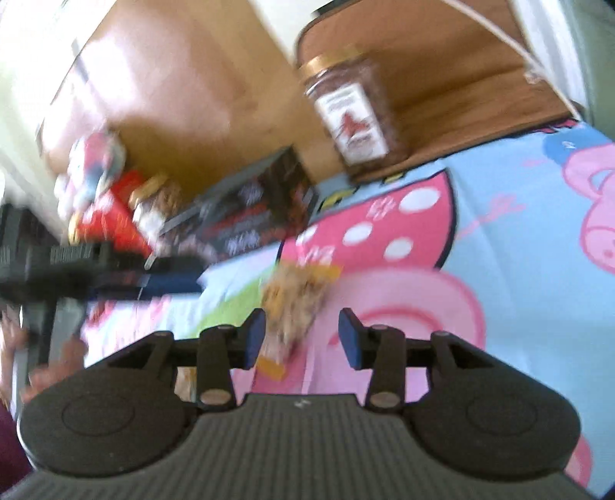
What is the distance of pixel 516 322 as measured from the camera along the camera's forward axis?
133 millimetres

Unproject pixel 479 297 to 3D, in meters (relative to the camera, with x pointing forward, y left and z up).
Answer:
(0.163, -0.117, -0.033)

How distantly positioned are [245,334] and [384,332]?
4.7 cm

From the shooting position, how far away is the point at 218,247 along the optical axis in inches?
14.05

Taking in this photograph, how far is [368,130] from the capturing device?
326 millimetres

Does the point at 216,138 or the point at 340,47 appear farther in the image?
the point at 216,138

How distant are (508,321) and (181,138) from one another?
52.8cm

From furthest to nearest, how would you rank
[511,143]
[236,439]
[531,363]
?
[511,143], [531,363], [236,439]

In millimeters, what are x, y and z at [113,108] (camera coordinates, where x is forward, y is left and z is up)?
(440, 388, 286)

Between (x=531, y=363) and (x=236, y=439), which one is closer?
(x=236, y=439)

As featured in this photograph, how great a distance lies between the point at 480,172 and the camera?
0.262 meters

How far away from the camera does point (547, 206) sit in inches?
6.97

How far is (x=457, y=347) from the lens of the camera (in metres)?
0.074

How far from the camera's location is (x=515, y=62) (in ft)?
0.830

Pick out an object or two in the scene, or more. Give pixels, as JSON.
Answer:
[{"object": "orange-patterned snack packet", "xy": [298, 295]}]

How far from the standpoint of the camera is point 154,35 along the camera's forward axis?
342 millimetres

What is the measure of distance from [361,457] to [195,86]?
50.0 cm

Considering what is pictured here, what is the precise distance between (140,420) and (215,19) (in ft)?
1.527
